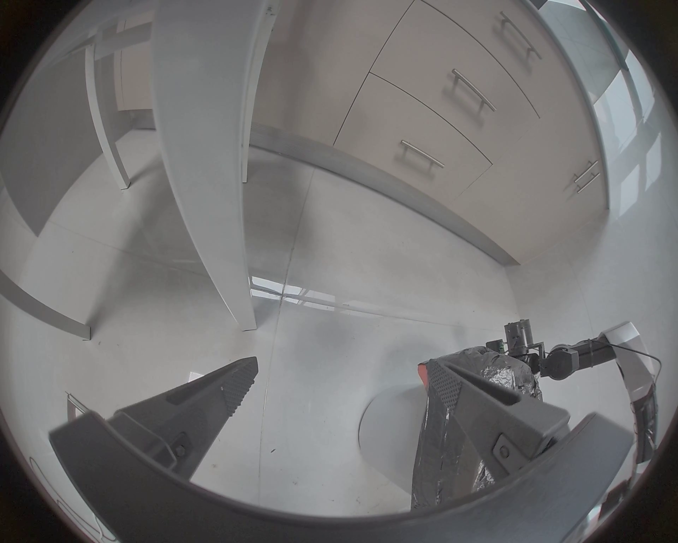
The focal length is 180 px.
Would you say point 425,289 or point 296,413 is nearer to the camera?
point 296,413

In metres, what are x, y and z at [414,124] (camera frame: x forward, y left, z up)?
(0.377, -0.196, 0.386)

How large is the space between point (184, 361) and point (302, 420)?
0.218m

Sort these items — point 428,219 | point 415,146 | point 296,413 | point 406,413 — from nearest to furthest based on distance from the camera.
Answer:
1. point 296,413
2. point 406,413
3. point 415,146
4. point 428,219

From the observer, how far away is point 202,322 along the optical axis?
261 mm

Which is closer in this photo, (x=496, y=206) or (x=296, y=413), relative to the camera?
(x=296, y=413)

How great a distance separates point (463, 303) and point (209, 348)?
746 millimetres

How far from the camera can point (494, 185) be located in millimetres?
473

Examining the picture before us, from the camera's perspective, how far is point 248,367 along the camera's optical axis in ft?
0.282

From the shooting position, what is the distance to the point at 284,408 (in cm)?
25.4

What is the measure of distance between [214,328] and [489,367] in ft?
1.280

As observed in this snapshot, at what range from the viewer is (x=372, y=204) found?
593 millimetres

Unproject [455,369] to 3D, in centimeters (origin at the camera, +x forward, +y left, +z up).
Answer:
(6.8, -5.2, -4.4)

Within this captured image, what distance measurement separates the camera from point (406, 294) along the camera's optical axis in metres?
0.478

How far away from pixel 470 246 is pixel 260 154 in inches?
40.05

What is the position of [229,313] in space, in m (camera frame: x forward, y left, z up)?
(0.289, 0.194, -0.074)

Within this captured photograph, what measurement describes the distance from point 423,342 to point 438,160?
52.5 centimetres

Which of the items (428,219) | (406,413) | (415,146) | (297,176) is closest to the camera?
(406,413)

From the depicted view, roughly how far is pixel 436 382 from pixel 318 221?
1.448 feet

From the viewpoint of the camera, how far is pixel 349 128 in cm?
40.9

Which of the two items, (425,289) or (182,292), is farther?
(425,289)

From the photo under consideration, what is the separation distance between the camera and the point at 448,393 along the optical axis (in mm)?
64

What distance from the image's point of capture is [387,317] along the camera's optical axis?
1.377 ft
